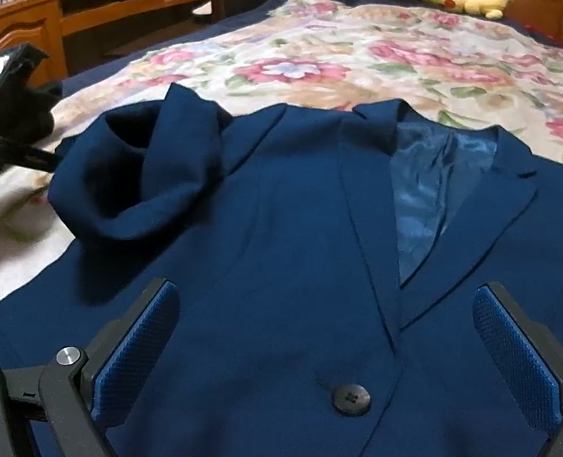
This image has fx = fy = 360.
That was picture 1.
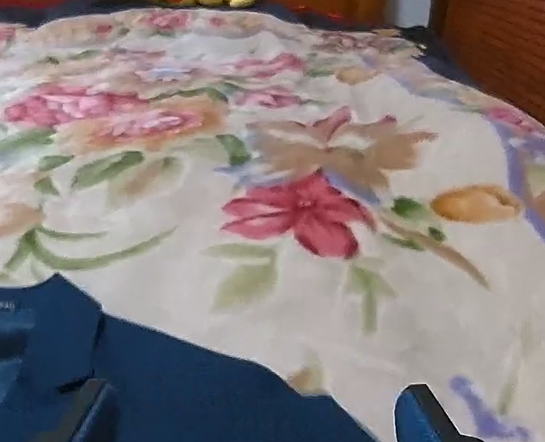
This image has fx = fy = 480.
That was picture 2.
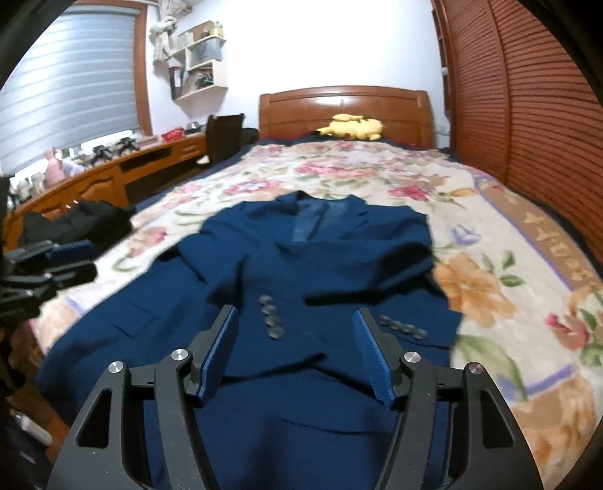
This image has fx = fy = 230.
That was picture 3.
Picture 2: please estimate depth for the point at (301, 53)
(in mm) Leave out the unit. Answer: 1059
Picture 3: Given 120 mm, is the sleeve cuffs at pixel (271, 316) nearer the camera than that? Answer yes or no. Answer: No
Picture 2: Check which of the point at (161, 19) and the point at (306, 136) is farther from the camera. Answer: point at (161, 19)
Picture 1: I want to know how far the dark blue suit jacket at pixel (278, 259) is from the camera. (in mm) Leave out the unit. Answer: 243
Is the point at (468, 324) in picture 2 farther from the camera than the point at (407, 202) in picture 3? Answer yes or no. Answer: No
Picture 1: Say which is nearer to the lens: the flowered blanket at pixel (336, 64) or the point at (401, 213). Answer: point at (401, 213)
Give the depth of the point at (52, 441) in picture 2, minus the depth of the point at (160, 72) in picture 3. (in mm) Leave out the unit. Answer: -1387
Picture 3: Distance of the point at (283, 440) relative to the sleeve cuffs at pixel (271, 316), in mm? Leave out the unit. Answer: 122
